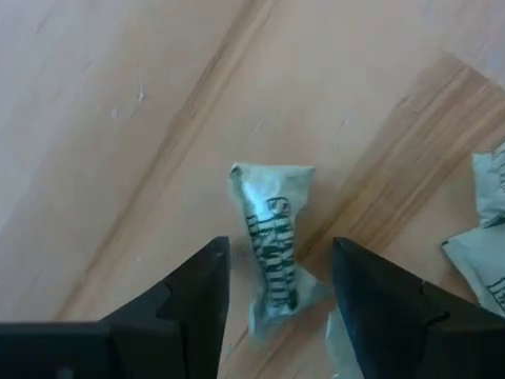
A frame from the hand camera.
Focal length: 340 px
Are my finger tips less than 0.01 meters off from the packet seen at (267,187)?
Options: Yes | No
No
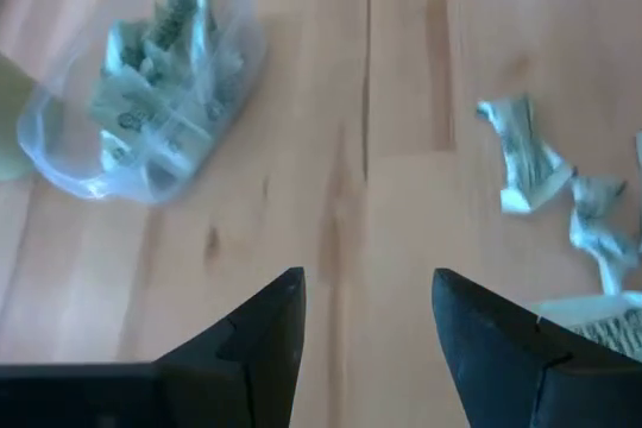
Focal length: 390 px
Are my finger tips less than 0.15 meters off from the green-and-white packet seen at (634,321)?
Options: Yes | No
Yes
